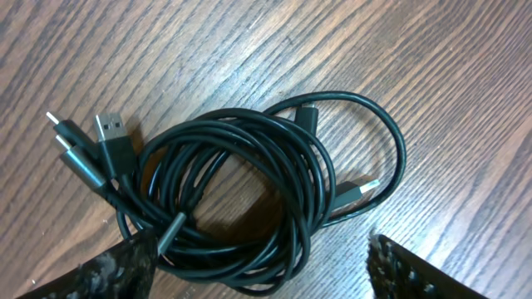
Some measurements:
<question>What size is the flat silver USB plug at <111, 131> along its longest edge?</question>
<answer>3.2 cm</answer>
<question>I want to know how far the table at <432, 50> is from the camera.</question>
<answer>16.4 cm</answer>
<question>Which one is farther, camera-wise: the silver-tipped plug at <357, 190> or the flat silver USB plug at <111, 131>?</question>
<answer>The silver-tipped plug</answer>
